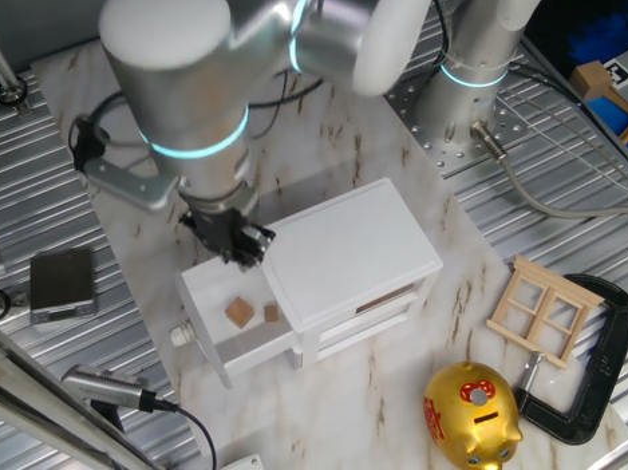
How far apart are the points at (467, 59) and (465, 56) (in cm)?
0.6
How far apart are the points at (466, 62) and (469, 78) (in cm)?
3.6
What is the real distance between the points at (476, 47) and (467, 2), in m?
0.073
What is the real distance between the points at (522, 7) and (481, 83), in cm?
17.3
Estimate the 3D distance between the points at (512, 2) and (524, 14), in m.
0.061
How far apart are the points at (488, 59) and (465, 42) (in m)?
0.049
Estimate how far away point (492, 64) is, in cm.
103.5
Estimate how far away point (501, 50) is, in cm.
100.7
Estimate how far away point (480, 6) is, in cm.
94.7
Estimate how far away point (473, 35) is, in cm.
99.1
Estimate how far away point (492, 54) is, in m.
1.012
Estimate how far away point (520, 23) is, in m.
0.968
